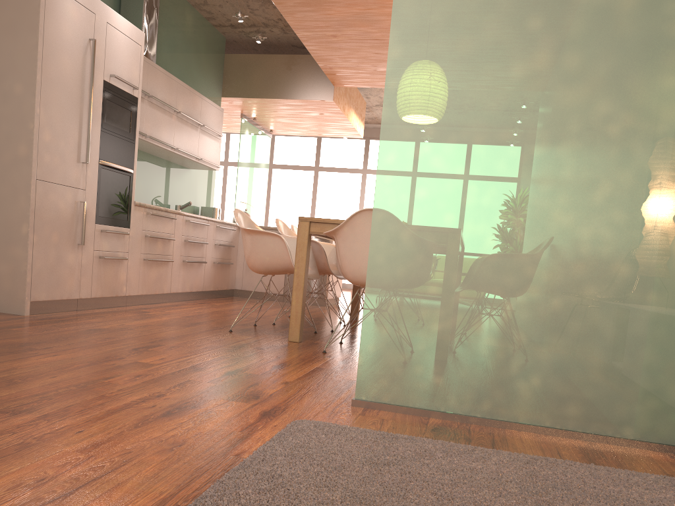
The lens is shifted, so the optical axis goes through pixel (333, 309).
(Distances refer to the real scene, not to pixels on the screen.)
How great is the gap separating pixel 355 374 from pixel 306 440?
1.20 meters

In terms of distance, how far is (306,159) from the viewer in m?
12.2

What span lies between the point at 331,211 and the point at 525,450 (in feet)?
34.7

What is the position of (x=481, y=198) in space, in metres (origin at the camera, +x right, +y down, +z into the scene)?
(0.53, -0.40, 2.08)

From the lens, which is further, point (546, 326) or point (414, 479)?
point (546, 326)

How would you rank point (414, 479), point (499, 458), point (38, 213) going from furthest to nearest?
point (38, 213)
point (499, 458)
point (414, 479)

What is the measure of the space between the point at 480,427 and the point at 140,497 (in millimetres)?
1256

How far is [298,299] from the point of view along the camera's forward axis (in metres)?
3.76

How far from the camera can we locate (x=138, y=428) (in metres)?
1.72

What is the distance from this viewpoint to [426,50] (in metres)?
2.09

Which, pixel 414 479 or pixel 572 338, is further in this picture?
pixel 572 338

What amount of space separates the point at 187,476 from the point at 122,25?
426 cm

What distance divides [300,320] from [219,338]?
1.72ft

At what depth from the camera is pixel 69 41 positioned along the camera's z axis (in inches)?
157

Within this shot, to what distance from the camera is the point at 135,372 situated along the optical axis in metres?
2.46

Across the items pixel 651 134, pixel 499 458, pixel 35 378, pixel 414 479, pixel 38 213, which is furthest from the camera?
pixel 38 213

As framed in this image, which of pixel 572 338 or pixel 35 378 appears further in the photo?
pixel 35 378

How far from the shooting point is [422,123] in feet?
6.93

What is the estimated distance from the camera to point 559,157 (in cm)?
201

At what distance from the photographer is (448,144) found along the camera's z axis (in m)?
2.10

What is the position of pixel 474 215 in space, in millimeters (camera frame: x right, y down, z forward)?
(509, -337, 2089)

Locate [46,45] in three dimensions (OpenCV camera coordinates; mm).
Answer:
(-1860, -1712, 3775)

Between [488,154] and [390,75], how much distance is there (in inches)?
18.2
